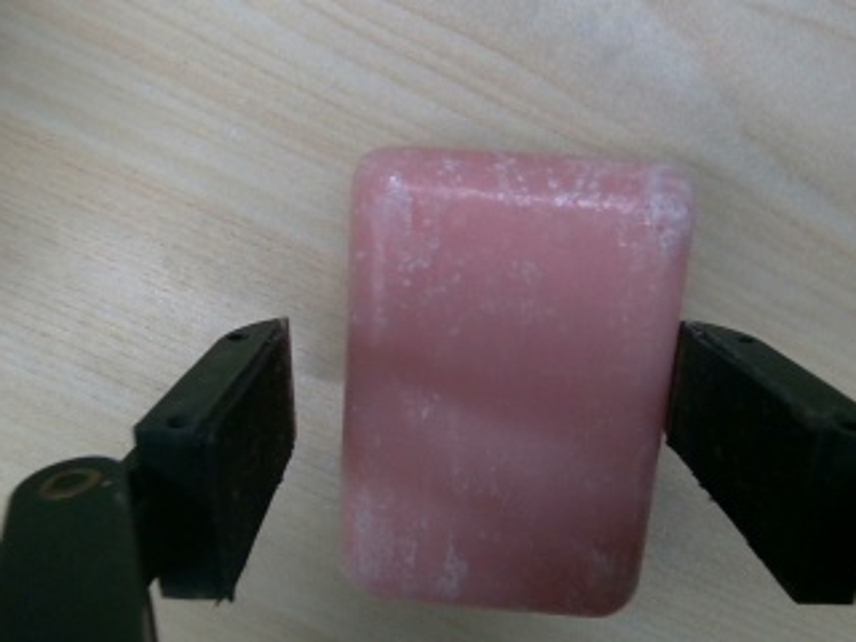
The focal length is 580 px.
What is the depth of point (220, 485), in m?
0.07
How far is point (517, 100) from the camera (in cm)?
11.5
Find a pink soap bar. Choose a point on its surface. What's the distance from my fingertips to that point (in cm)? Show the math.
Where the fingertips would meet: at (475, 354), depth: about 11.2 cm
Pink soap bar: at (520, 250), depth: about 8.0 cm
Forward = object depth - fingertip depth = 8.0 - 11.2 = -3.2 cm
Right of the fingertips: about 0.4 cm
Down from the fingertips: about -1.6 cm
Straight-line distance = sqrt(forward^2 + right^2 + down^2) = sqrt((-3.2)^2 + 0.4^2 + (-1.6)^2) = 3.6 cm
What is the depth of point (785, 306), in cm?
11.8
